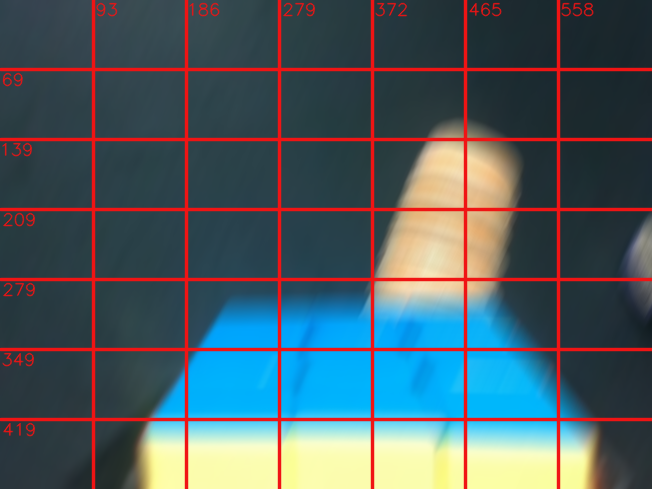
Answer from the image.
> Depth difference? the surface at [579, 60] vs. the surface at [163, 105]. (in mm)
72
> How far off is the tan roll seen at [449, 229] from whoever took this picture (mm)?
343
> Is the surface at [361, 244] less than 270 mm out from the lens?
no
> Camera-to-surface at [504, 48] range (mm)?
434
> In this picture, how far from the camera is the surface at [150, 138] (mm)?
365
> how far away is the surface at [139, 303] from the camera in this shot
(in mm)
337
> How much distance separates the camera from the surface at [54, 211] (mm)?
342
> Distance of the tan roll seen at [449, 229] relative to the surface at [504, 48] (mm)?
157
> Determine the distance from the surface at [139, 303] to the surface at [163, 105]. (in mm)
111
